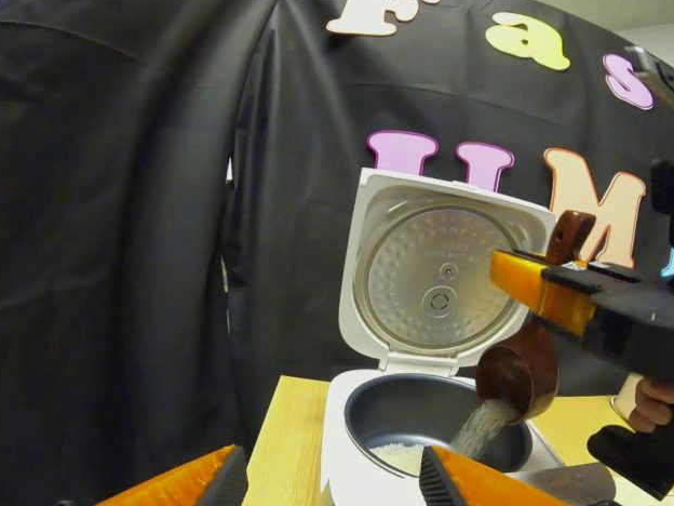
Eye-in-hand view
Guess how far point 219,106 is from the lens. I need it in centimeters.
57.8cm
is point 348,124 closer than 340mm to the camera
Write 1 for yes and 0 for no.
0
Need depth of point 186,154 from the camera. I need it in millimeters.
542mm
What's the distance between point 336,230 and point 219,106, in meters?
0.367m
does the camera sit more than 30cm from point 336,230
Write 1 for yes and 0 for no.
1
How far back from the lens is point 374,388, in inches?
12.9in
